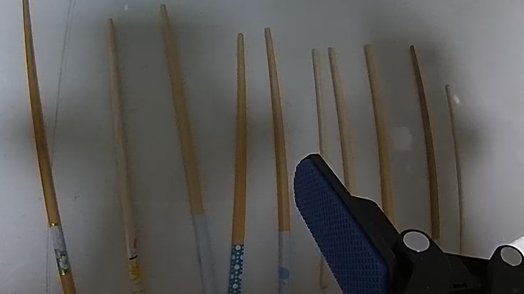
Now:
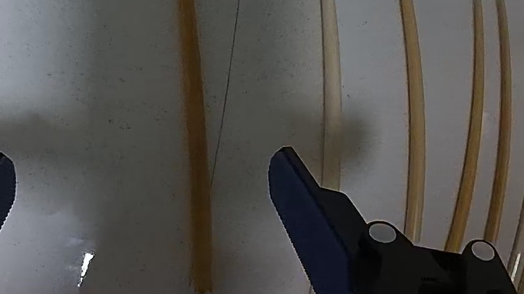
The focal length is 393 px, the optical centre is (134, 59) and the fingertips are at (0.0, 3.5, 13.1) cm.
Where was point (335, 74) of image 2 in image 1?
[119, 100]
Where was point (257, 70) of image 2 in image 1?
[73, 103]
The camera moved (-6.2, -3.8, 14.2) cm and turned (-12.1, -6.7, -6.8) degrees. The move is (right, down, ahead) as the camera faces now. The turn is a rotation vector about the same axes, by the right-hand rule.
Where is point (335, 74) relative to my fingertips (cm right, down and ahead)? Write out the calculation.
Same point in image 1: (119, 100)
Lens distortion: too large to triangulate
Depth by eye ≈ 15.3 cm
Right of the camera ≈ 8.6 cm
Down from the camera ≈ 0.6 cm
From the fingertips = (right, down, depth) − fingertips = (8.6, 0.6, 15.3) − (0.0, 3.5, 13.1) = (8.6, -2.9, 2.2) cm
Between the fingers? no
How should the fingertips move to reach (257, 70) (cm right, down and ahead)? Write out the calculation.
Same point in image 1: (73, 103)
Lens distortion: small
Without the rotation = (73, 103) rotated by (12.1, 6.7, 6.8) degrees = (120, 15)
Parallax in x = 120 − 257 = -137 px
Pixels from centre = 120 − 134 = -14 px
Depth = (focal length × move right − pixels from centre × move ahead) ÷ parallax = (393 × (-6.2) − (-14) × 14.2) ÷ (-137) = (-2436.6 − (-198.8)) ÷ (-137) = -2237.8 ÷ (-137) = 16.3 cm
Right of the camera ≈ 5.3 cm
Down from the camera ≈ 0.5 cm
From the fingertips = (right, down, depth) − fingertips = (5.3, 0.5, 16.3) − (0.0, 3.5, 13.1) = (5.3, -3.0, 3.2) cm
Between the fingers? no
